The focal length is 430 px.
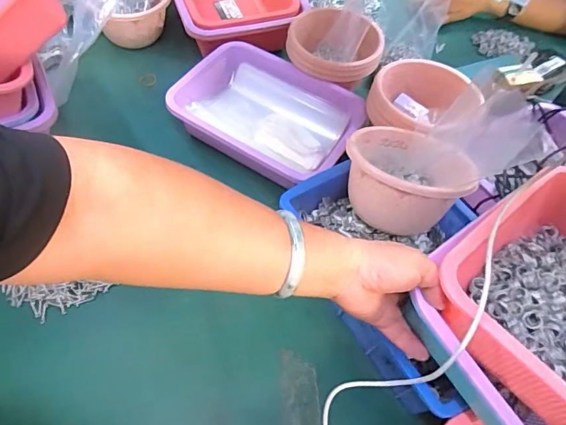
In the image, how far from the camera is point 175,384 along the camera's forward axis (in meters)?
0.470

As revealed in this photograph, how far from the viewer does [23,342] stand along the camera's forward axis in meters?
0.474

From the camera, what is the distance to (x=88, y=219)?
237mm

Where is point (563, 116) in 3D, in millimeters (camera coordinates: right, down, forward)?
(405, -142, 661)

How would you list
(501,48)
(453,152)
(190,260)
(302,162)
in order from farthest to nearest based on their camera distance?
(501,48)
(302,162)
(453,152)
(190,260)

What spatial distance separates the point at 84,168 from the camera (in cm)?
23.5

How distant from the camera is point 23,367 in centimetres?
46.3

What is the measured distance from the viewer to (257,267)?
0.999 feet

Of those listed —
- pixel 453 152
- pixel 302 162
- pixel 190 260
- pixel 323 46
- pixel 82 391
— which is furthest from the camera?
pixel 323 46

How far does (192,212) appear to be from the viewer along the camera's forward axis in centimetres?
27.1

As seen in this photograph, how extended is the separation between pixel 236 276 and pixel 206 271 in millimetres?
24

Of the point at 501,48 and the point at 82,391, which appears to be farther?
the point at 501,48

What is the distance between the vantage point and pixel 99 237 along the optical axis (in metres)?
0.244

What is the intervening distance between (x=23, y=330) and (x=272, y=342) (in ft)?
0.963

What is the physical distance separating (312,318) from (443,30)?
667mm

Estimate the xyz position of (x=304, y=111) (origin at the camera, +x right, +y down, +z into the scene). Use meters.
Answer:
(0.031, -0.162, 0.687)

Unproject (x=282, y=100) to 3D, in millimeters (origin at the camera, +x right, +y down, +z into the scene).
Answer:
(-5, -182, 692)

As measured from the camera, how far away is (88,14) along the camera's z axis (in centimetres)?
64.5

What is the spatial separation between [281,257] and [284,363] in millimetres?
231

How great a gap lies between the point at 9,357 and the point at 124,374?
13.5 cm

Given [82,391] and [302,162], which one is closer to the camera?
[82,391]

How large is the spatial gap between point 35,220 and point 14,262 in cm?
2.7

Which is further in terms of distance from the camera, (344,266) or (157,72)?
(157,72)
